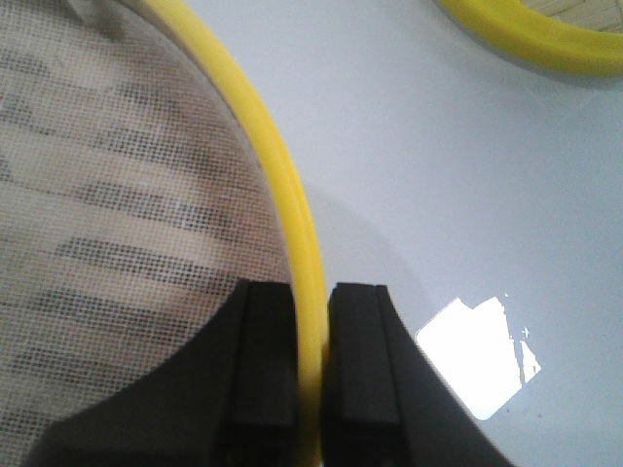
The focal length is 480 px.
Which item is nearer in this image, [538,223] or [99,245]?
[99,245]

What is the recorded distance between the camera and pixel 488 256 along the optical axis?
0.769ft

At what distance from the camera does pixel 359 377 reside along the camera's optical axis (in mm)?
80

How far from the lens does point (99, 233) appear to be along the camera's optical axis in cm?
14.1

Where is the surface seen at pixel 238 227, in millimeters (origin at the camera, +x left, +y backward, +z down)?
(22, -140, 4)

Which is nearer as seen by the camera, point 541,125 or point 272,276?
point 272,276

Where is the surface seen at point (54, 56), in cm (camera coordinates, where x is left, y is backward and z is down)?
(7.9, -14.8, -4.8)

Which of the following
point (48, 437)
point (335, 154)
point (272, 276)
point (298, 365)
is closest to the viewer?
point (48, 437)

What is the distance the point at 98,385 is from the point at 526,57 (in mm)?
248

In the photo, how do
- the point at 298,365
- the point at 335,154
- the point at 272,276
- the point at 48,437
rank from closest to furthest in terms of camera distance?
the point at 48,437, the point at 298,365, the point at 272,276, the point at 335,154

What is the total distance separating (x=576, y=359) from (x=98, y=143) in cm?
22.6

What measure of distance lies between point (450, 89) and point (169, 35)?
0.17m

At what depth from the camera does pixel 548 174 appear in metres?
0.25

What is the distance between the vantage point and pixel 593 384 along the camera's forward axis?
22.6 centimetres

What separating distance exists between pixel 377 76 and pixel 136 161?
0.479 ft

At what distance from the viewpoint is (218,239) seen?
0.458 feet

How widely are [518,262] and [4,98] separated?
0.729 ft

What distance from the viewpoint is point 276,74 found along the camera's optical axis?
0.801 ft

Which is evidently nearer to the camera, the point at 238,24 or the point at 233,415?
the point at 233,415

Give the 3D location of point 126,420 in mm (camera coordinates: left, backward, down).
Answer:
(25, -64, 28)

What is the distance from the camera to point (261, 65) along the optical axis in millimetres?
244

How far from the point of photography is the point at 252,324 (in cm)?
9.4
